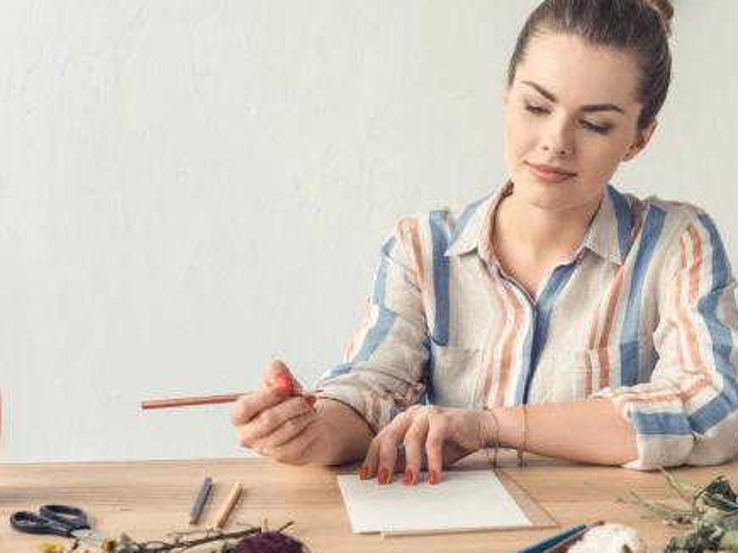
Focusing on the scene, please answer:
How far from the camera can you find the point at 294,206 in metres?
2.65

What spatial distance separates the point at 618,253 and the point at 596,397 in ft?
0.97

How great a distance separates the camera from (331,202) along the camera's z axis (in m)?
2.65

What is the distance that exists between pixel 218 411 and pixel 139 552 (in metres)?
1.76

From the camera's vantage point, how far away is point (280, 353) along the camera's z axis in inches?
106

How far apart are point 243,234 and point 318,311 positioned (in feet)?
0.71

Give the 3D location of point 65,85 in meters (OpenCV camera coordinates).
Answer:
(-0.59, -0.37, 2.60)

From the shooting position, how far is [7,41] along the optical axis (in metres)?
2.59

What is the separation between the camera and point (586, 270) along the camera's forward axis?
1.73 meters

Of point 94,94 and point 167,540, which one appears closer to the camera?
point 167,540

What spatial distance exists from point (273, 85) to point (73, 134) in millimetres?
401

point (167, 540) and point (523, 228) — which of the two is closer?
point (167, 540)

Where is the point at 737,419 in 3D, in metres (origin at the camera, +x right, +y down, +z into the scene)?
(0.41, 0.16, 1.44)

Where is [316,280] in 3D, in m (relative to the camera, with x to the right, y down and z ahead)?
(-0.11, 0.01, 2.67)

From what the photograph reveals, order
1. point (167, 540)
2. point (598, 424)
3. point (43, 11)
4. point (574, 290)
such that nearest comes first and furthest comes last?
point (167, 540), point (598, 424), point (574, 290), point (43, 11)

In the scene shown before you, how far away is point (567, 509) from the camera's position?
122cm

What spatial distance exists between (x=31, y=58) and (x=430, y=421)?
152cm

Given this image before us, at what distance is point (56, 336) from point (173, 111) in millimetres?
507

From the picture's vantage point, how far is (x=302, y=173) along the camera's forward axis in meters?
2.64

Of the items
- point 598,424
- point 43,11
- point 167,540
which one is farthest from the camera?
point 43,11

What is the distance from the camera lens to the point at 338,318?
2691mm

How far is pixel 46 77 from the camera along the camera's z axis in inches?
102

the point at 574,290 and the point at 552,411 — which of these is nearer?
the point at 552,411
